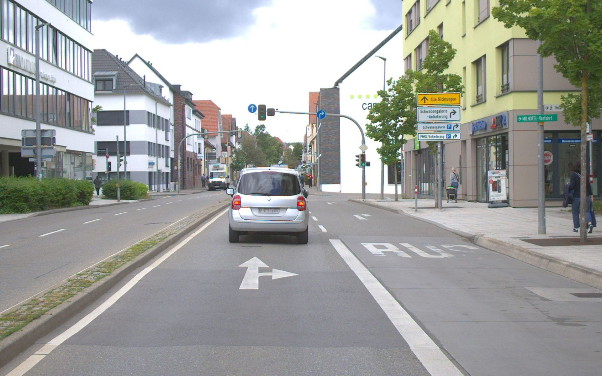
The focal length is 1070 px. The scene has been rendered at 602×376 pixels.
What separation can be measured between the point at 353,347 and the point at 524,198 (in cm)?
3025

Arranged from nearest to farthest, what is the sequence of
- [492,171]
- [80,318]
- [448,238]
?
1. [80,318]
2. [448,238]
3. [492,171]

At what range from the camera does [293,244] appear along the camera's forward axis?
2214 centimetres

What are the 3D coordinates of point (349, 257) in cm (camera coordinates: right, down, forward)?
(90, 130, 1924)

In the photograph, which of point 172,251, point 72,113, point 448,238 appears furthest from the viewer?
point 72,113

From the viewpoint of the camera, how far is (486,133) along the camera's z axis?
45.5m

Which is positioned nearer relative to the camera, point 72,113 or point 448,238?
point 448,238

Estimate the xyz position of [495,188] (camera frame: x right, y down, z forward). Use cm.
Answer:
(818, 16, 4473)

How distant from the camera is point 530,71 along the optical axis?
1524 inches

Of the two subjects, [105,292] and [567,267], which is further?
[567,267]

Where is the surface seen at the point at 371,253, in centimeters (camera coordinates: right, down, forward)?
(133, 128, 1987)

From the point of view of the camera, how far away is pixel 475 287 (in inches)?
558

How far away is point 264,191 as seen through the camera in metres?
21.4

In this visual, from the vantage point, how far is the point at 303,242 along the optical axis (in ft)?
74.7

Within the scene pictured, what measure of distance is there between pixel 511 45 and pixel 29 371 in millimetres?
34723

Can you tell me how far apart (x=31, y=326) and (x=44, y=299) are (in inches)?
123

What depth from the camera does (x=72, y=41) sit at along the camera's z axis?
6882cm

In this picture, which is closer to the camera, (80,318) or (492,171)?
(80,318)

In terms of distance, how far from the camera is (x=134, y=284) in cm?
1416

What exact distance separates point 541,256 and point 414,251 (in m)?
3.18

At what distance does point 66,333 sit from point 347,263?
8.09m

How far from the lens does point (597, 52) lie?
65.5 ft

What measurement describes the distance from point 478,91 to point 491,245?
87.2 ft
